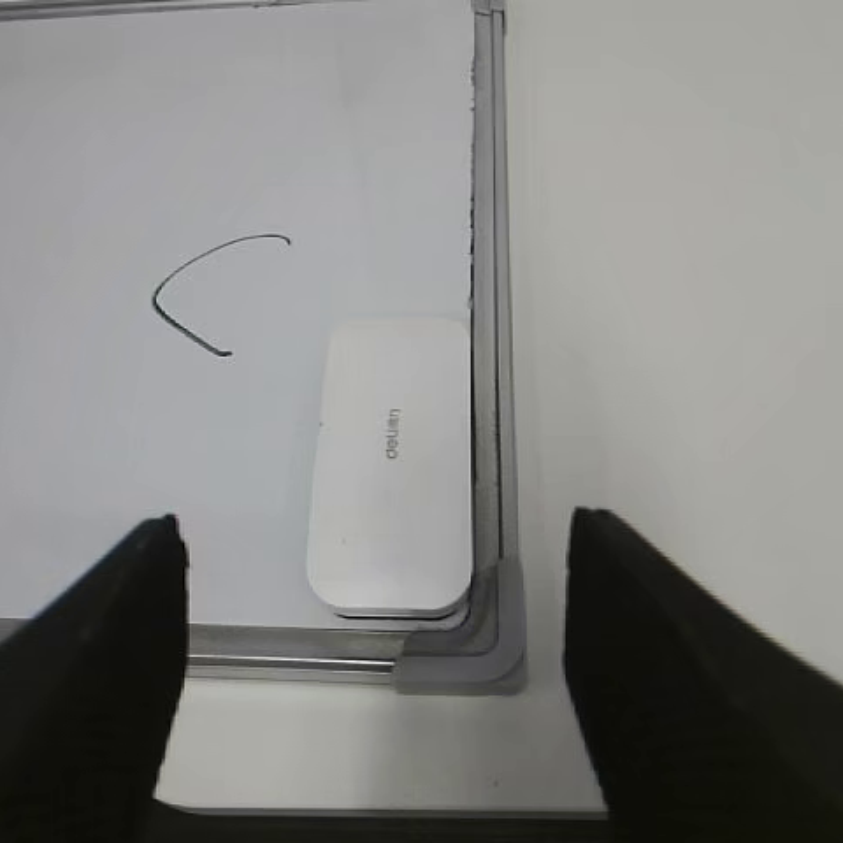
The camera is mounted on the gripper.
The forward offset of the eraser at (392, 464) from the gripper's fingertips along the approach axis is 21.3 cm.
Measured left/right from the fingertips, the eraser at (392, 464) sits 1.2 cm right.
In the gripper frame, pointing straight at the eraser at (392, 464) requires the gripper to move down.
